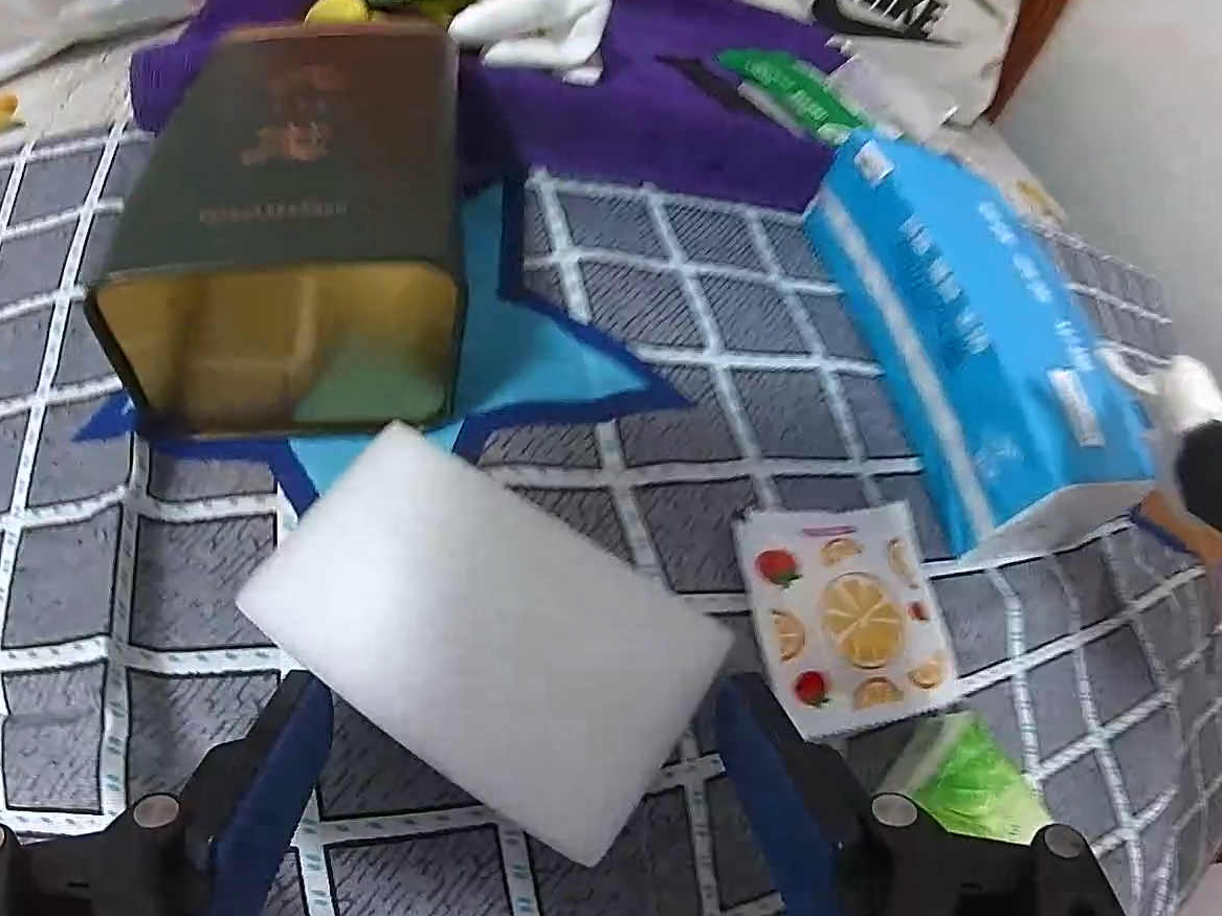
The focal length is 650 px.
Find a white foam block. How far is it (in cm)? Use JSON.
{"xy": [473, 625], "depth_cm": 10.7}
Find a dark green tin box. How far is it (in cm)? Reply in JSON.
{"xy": [282, 280], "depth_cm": 10.8}
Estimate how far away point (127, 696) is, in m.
0.114
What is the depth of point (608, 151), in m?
0.209
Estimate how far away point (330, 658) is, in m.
0.104
